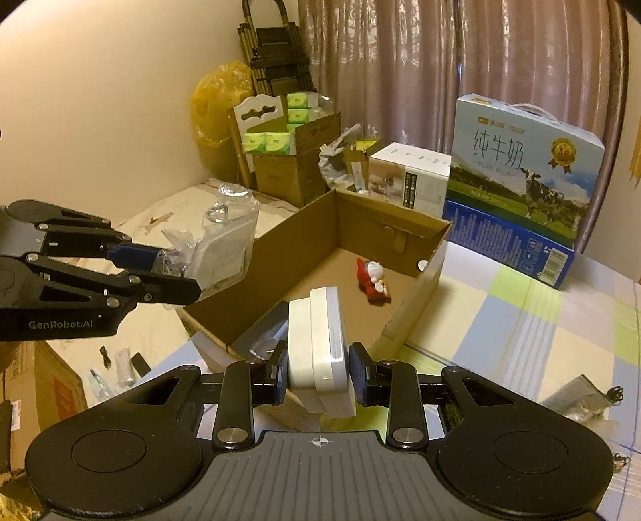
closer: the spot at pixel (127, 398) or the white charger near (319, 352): the spot at pixel (127, 398)
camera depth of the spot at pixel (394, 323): 11.7 in
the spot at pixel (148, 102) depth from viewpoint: 44.9 in
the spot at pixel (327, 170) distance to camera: 47.8 in
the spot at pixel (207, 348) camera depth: 12.3 in
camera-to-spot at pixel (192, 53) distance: 45.5 in
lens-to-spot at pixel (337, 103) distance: 66.2 in
